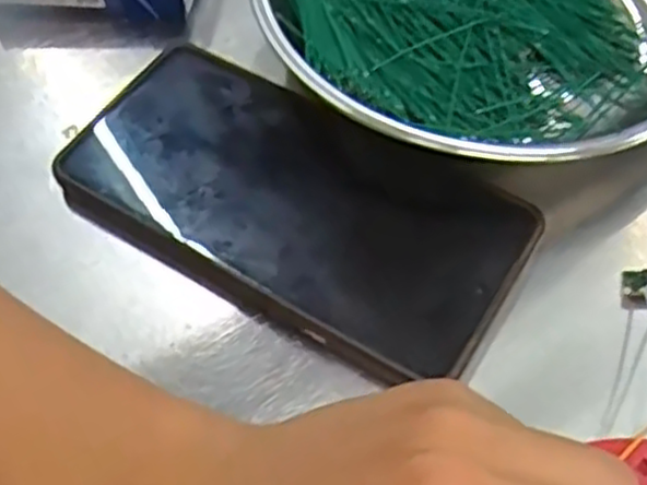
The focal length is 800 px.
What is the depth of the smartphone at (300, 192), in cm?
28.3
